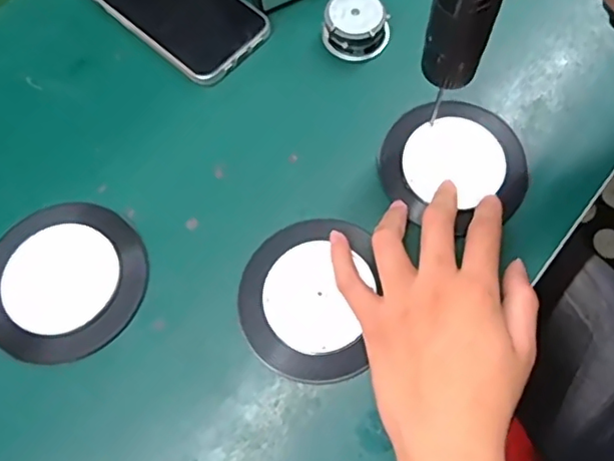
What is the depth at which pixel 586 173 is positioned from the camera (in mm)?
406

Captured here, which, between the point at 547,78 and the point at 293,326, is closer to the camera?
the point at 293,326

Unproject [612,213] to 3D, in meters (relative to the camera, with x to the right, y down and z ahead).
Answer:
(0.602, -0.032, 1.139)

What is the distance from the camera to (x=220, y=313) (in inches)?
15.14

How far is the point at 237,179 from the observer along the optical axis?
0.419 meters

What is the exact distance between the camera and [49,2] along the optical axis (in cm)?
48.0

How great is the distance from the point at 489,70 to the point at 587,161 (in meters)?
0.098

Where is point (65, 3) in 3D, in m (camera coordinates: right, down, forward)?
(-0.184, -0.175, 0.477)

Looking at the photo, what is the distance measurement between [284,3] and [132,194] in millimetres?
186

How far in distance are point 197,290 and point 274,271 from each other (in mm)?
50

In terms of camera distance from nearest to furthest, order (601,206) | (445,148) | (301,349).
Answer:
(301,349)
(445,148)
(601,206)

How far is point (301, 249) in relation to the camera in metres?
0.391

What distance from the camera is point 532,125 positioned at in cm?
41.6

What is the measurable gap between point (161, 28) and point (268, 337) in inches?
9.65

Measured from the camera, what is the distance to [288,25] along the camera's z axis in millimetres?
460

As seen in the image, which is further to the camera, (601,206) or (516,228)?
(601,206)

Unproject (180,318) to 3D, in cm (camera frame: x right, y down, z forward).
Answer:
(-7.7, 5.4, 39.0)

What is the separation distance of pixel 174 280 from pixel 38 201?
0.112 meters

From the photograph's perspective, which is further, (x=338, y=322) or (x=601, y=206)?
(x=601, y=206)

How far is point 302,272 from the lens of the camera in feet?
1.259

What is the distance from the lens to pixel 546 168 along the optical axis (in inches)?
15.99

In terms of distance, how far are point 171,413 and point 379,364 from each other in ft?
0.412

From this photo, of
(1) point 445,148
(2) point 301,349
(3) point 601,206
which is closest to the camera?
(2) point 301,349
